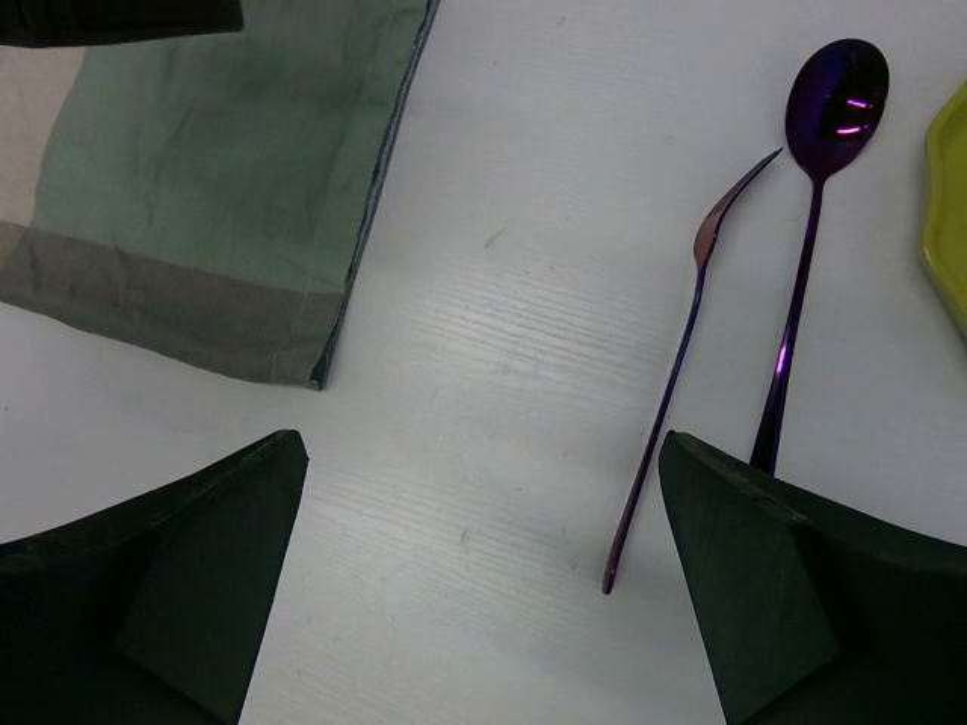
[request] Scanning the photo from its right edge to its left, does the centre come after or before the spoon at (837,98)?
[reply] after
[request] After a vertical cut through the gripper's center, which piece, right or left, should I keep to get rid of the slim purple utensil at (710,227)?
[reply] left
